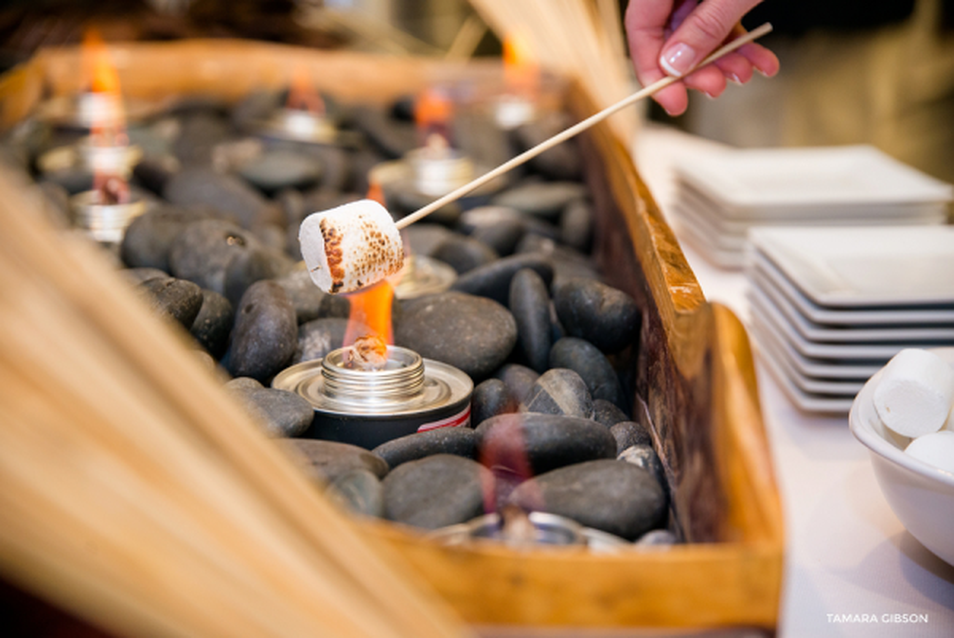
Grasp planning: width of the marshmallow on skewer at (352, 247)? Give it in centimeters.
3.2 cm.
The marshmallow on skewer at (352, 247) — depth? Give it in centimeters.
51.6 cm.
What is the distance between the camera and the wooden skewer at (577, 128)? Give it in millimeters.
558 mm.
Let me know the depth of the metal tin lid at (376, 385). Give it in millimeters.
506 mm.
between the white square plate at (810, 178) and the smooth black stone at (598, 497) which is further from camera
The white square plate.
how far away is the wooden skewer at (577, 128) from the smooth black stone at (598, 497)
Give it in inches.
7.1 in.
